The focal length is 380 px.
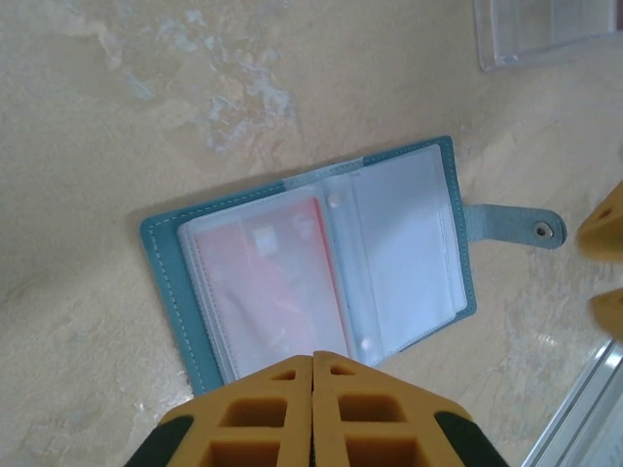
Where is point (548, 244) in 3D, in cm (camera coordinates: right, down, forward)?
(11.8, 0.7, 18.4)

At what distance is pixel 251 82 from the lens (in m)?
0.152

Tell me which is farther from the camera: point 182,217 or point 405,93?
point 405,93

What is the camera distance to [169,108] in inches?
5.43

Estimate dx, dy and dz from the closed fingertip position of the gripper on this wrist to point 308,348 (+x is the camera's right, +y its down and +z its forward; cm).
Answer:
(-0.1, 1.8, 7.5)

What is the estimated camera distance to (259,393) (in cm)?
7.2

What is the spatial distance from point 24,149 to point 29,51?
0.030 meters

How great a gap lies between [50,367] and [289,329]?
8.8 centimetres

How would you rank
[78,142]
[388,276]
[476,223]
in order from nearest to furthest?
1. [78,142]
2. [388,276]
3. [476,223]

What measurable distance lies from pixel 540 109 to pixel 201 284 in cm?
24.1

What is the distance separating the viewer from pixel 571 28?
254 mm

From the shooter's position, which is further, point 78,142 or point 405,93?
point 405,93

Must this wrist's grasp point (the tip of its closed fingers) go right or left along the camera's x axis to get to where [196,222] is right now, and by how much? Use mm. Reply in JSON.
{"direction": "left", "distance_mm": 41}

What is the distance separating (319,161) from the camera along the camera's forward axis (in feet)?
0.558

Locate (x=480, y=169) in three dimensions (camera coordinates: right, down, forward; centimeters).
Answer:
(10.2, -3.6, 22.2)

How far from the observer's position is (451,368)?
0.226 metres

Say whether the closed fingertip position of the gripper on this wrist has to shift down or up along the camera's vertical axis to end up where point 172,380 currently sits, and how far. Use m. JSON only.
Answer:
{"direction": "down", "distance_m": 0.024}

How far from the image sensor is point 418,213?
7.61 inches

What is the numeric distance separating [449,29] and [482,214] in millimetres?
102

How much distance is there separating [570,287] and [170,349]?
287 millimetres

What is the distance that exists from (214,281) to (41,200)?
0.063 metres

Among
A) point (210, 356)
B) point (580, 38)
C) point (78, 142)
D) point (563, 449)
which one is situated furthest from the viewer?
point (563, 449)

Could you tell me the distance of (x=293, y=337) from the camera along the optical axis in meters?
0.166

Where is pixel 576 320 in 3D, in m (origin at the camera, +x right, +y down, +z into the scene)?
(0.210, 0.070, 0.293)

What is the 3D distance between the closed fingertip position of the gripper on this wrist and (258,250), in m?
0.067

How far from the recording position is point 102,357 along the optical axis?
0.135 meters
